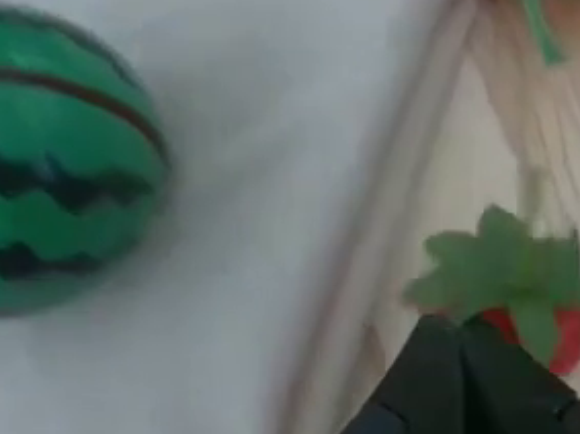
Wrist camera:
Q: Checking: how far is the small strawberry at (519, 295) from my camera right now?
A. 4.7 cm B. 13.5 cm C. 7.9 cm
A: B
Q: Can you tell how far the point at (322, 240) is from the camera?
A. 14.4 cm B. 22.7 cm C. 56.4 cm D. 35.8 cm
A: A
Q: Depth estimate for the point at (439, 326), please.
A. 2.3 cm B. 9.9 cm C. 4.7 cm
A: B
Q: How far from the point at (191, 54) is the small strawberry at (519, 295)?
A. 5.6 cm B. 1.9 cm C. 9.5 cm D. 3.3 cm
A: C
